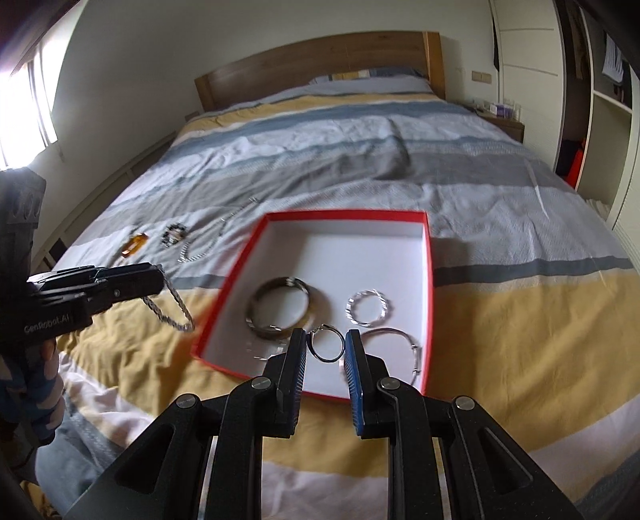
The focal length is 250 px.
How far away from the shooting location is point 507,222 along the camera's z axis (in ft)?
0.866

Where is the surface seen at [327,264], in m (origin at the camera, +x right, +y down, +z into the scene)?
(0.002, -0.009, 0.285)

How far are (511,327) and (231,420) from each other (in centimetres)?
23.3

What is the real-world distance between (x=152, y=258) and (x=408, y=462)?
1.558 feet

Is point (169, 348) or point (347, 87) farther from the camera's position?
point (347, 87)

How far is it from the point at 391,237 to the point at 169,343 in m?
0.298

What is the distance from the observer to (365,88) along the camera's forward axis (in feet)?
3.728

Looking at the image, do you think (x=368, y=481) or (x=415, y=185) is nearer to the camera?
(x=368, y=481)

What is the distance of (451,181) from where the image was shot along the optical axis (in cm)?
35.5

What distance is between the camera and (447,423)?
0.063 metres

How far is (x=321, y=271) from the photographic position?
0.921ft

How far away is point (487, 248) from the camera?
246 millimetres

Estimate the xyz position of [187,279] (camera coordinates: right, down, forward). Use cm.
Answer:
(-20.0, 0.9, 31.6)

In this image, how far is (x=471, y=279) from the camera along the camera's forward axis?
22.5cm

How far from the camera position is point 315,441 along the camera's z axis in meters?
0.159

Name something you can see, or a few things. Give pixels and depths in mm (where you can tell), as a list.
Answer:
- red box (428, 280): 210 mm
- ring (328, 347)

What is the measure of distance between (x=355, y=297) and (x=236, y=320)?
0.131 meters

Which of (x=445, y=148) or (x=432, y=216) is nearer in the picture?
(x=432, y=216)
